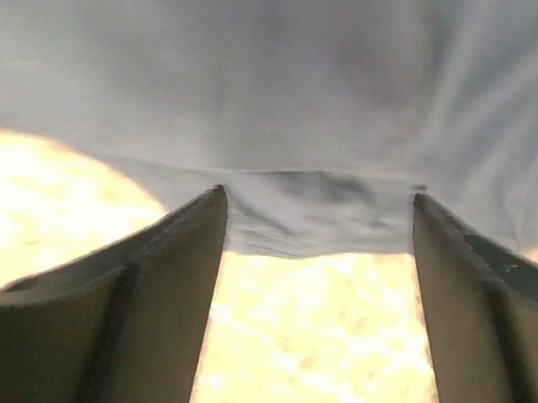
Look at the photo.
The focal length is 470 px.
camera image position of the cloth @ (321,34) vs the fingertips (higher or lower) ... Higher.
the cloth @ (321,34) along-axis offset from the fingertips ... 6.9 centimetres.
